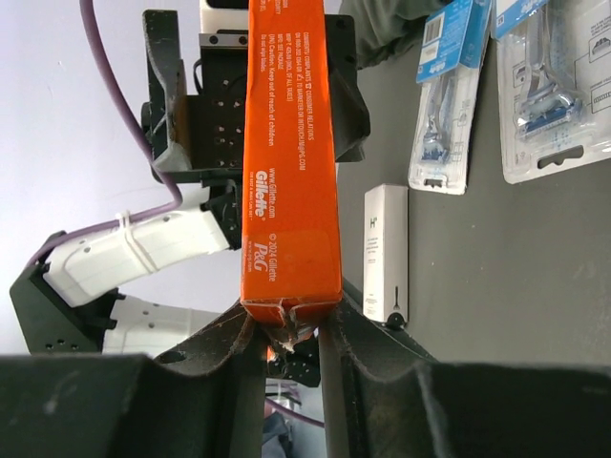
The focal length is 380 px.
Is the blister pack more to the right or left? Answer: right
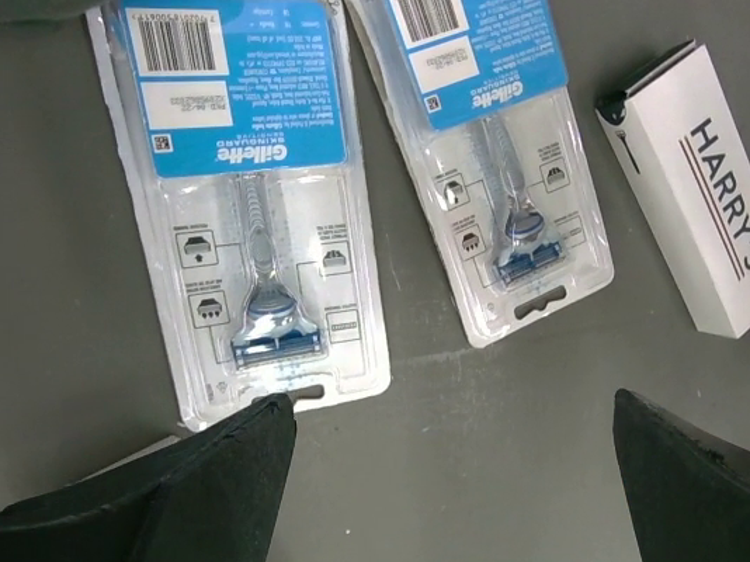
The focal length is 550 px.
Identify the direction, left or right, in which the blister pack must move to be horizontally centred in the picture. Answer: right
